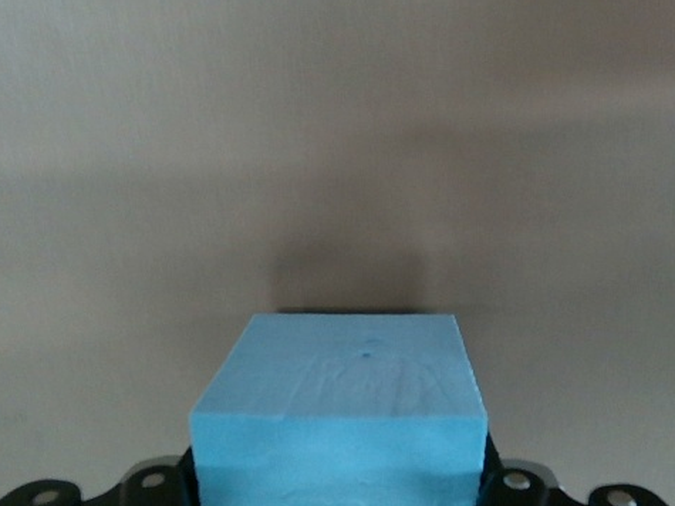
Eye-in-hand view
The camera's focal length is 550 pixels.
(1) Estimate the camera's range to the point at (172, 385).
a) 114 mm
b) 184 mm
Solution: b
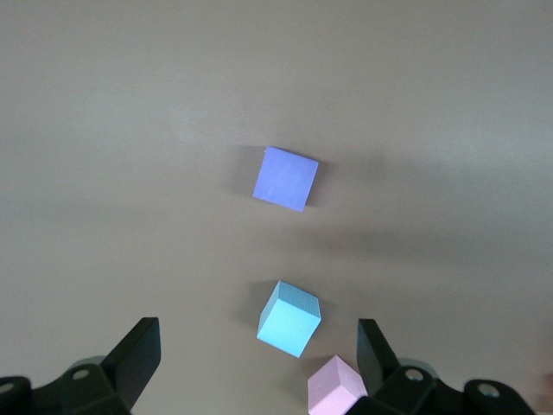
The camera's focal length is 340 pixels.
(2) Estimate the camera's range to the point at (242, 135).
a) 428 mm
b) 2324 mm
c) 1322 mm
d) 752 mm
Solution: a
